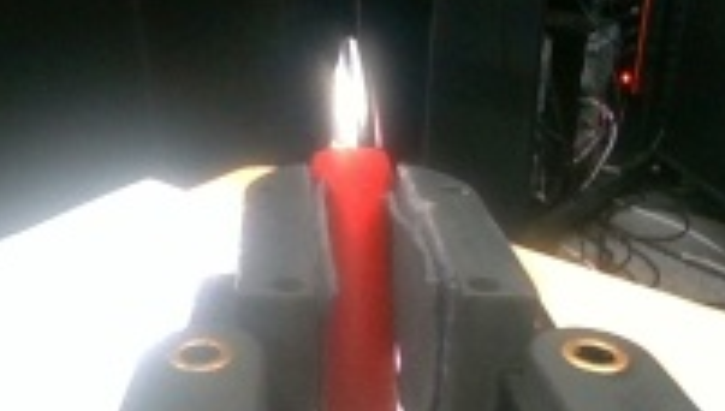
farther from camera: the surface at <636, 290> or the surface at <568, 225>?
The surface at <568, 225>.
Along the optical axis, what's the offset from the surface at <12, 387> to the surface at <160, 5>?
Approximately 0.945 m.
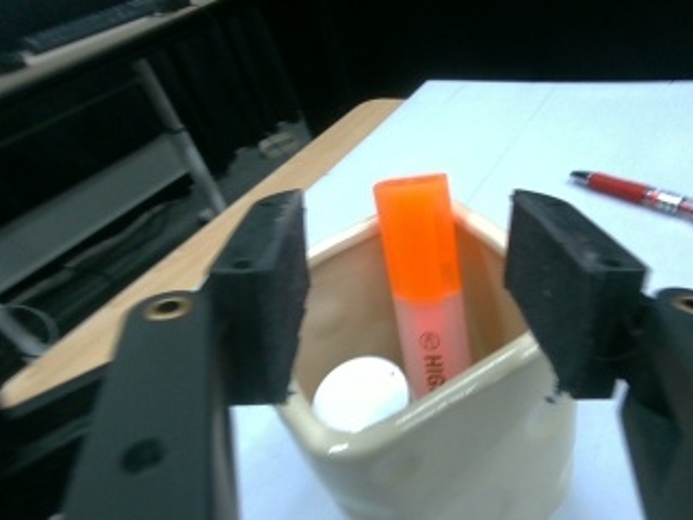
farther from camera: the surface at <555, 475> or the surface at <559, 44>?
The surface at <559, 44>.
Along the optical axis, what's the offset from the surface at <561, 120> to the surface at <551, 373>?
Approximately -0.285 m.
